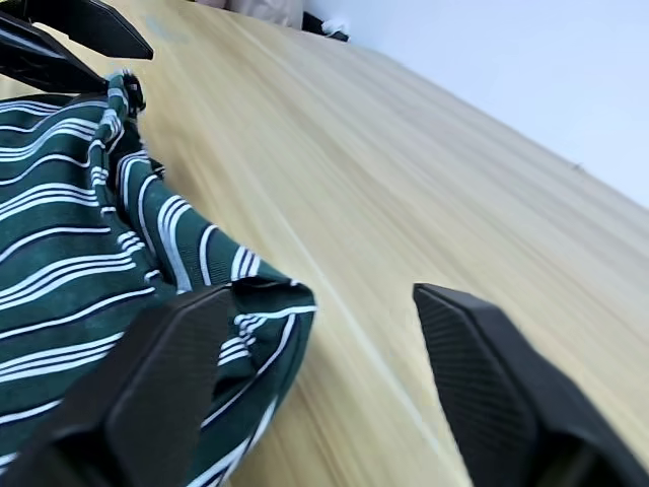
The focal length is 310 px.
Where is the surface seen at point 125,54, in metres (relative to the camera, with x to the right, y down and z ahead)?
(-0.135, -0.142, 0.207)

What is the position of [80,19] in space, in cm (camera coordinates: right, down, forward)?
(-15.9, -15.9, 19.5)

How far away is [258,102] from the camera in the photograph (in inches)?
14.90

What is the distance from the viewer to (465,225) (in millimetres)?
305

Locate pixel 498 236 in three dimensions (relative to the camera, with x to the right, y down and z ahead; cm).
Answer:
(17.3, -2.7, 30.8)

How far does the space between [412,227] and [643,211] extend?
50.8 cm

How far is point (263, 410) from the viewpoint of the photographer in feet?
0.395

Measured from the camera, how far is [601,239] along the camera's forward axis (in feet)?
1.224

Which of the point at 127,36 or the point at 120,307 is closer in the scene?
the point at 120,307

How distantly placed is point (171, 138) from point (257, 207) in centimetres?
10.9

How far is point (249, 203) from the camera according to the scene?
0.770ft

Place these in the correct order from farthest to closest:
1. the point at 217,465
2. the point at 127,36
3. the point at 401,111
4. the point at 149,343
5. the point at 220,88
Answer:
the point at 401,111
the point at 220,88
the point at 127,36
the point at 217,465
the point at 149,343

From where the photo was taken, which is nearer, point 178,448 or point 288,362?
point 178,448

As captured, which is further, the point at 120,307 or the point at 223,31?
the point at 223,31

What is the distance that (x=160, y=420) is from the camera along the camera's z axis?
6.3 centimetres

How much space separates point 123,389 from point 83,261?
0.101 m

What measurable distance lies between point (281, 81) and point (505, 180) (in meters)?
0.354

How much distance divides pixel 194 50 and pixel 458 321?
54.9cm

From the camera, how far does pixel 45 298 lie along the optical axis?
0.119 m

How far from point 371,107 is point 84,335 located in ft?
1.645

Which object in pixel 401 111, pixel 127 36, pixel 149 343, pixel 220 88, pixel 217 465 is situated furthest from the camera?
pixel 401 111

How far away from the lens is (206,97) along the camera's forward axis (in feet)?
1.137

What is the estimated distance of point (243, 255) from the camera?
0.414 feet
